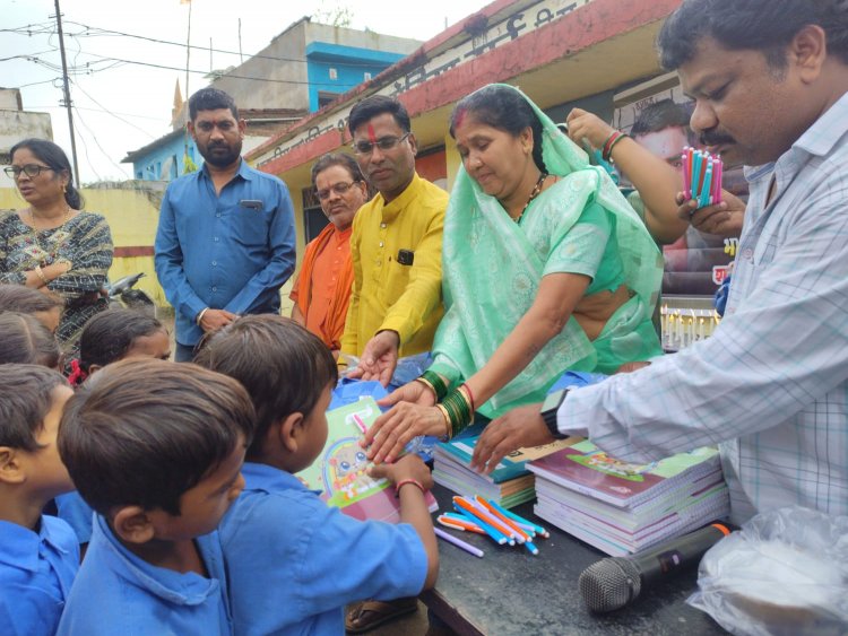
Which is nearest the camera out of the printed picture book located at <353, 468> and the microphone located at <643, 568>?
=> The microphone is the nearer one.
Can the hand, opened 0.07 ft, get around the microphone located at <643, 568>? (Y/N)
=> N
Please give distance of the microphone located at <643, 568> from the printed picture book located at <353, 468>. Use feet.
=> Approximately 1.6 ft.
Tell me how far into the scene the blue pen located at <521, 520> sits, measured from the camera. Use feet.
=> Depth: 4.0 ft.
